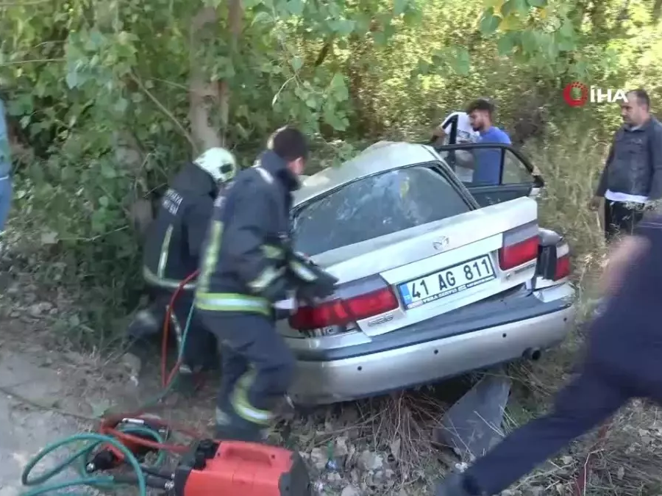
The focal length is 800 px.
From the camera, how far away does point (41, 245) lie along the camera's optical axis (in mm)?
6096

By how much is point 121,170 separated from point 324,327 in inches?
88.5

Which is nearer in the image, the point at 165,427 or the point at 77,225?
the point at 165,427

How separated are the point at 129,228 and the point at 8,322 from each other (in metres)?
1.03

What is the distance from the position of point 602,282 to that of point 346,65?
5345 mm

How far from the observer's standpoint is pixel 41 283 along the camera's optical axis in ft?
19.0

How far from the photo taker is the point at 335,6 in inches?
169

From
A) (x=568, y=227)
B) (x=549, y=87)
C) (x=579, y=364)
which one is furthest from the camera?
(x=549, y=87)

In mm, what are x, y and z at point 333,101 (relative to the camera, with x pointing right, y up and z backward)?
(15, 903, -4918)

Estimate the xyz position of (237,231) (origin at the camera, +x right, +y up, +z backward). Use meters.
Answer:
(-0.41, 0.07, -3.51)

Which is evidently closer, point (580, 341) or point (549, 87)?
point (580, 341)

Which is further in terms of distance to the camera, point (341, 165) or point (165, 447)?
point (341, 165)

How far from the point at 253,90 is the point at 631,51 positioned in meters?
7.23

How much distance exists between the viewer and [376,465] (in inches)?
161

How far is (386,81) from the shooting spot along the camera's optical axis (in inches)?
371

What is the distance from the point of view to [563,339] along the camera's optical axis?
14.0 ft

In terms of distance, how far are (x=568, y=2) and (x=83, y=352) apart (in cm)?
428

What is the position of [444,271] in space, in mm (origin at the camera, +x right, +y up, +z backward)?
(556, -115, -3937)

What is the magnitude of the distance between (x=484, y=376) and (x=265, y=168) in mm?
1687

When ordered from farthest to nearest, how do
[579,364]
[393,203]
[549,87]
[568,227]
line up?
[549,87] > [568,227] > [393,203] > [579,364]

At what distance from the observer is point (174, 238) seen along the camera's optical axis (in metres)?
4.49

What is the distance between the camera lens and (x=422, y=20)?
5124 mm

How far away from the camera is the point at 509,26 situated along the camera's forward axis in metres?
4.57
